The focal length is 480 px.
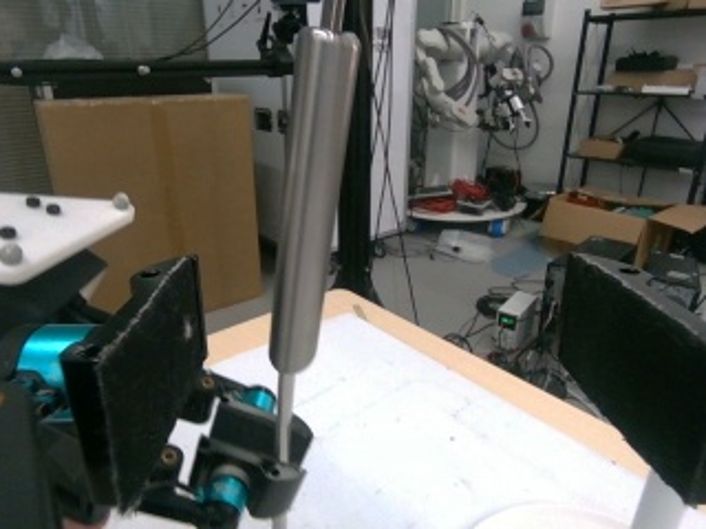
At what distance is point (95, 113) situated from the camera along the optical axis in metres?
1.62

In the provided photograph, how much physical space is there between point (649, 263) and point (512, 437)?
148.3cm

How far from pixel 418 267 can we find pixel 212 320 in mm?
1096

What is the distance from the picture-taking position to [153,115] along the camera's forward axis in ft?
5.63

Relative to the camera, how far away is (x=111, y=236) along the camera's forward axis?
1.79 m

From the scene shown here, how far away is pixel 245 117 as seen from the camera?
1.93m

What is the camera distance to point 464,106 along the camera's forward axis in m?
2.81

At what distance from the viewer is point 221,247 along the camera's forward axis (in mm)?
2058

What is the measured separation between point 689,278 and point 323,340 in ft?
4.74

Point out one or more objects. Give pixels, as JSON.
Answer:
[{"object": "spatula handle", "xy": [309, 199]}]

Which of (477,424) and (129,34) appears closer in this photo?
(477,424)

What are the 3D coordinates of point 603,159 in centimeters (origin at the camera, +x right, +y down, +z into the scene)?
(146.8, -61.7, 287.5)

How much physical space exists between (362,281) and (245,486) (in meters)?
1.46

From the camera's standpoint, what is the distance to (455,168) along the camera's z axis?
3115mm

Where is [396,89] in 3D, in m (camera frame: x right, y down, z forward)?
(0.211, -0.876, 2.400)

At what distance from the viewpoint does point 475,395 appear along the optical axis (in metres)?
0.55

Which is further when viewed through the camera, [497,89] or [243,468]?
[497,89]

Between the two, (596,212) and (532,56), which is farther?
(532,56)
